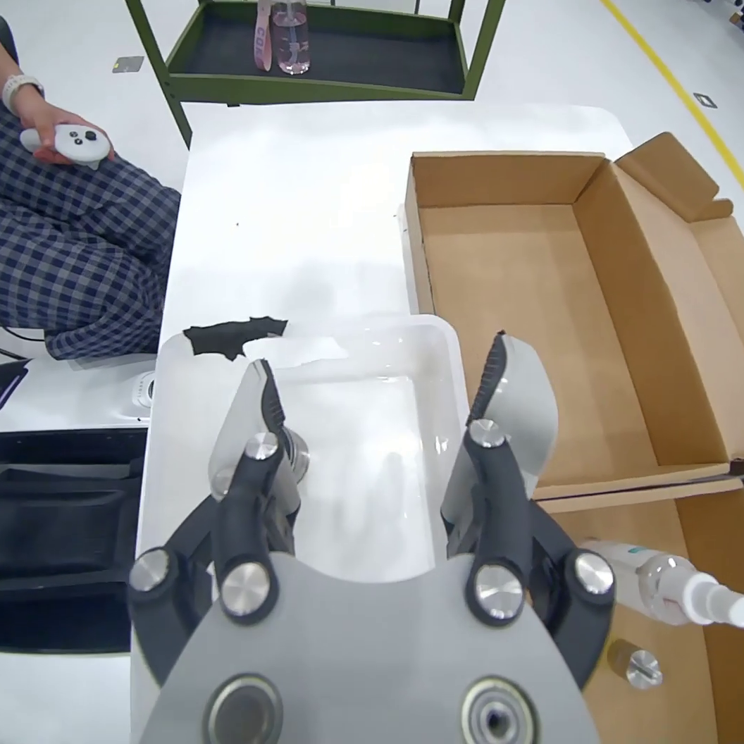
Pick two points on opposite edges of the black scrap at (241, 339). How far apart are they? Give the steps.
Physical span ≈ 6.3 cm
Opposite edges: (191, 346), (282, 334)
Apparent span = sqrt((282 - 191)^2 + (346 - 334)^2) = 92 px
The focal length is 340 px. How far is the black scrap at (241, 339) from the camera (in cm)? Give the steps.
Depth = focal length * physical span / apparent span = 340 * 6.3 / 92 = 23.3 cm
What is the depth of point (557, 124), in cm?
44.5
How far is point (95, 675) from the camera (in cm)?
40.3
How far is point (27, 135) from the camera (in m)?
0.44
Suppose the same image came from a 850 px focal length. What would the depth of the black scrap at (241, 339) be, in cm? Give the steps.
Depth = focal length * physical span / apparent span = 850 * 6.3 / 92 = 58.2 cm
